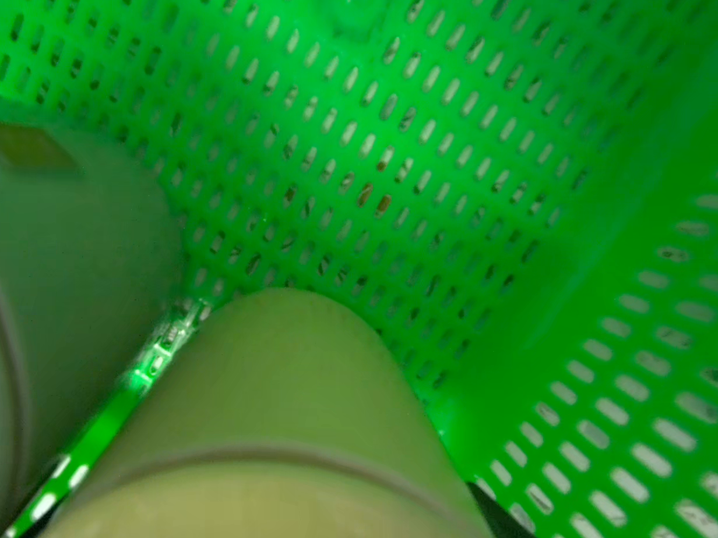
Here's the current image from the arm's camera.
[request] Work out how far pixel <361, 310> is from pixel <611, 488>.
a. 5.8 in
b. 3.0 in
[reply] b
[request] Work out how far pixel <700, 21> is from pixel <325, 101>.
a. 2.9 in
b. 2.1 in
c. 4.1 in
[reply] c
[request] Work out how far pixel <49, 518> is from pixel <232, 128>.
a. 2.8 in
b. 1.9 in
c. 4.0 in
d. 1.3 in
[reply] c
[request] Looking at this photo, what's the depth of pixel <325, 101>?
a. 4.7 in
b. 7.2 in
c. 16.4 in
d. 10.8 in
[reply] a
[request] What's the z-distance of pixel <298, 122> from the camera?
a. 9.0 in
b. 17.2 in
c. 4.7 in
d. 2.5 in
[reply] c
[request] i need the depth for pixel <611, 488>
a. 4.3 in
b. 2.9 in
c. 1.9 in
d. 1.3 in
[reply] a
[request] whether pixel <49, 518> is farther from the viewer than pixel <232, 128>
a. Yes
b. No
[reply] b
